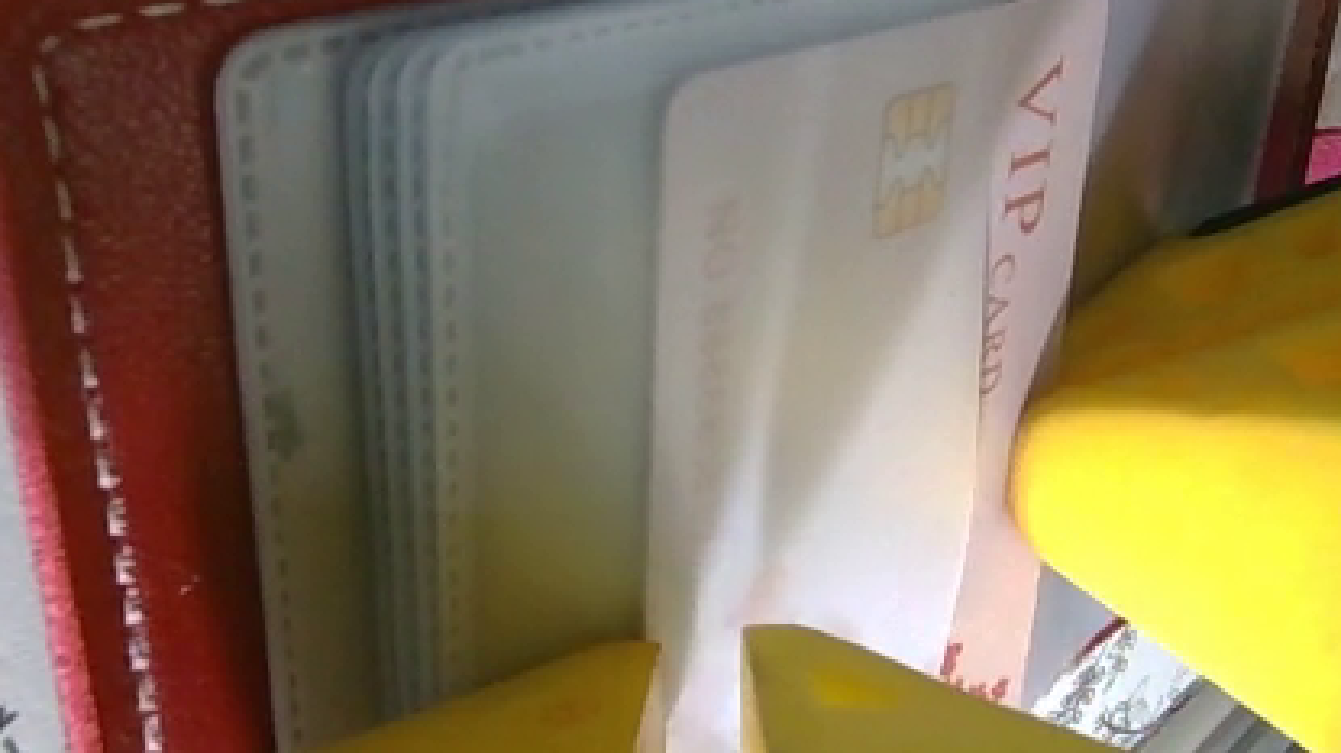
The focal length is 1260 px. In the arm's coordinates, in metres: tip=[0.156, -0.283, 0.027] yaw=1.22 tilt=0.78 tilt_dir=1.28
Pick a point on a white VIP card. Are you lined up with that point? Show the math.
White VIP card: pixel (825, 360)
Where the gripper would land, going straight down: (672, 671)
Offset right in the image ≈ 0.017 m
Offset up in the image ≈ 0.021 m
Image right, in the arm's axes = (cos(yaw), sin(yaw)) = (cos(1.22), sin(1.22)) = (0.344, 0.939)
Image up, in the arm's axes = (-sin(yaw), cos(yaw)) = (-0.939, 0.344)
Move = offset right × image right + offset up × image up = 0.017 × (0.344, 0.939) + 0.021 × (-0.939, 0.344) = (-0.014, 0.023) m
Goal = tip + move = (0.156, -0.283) + (-0.014, 0.023) = (0.142, -0.260) m
Length of the move = √((-0.014)² + 0.023²) = 0.027 m
Lined up (within 0.02 m)? 0.027 ≥ 0.02, so no
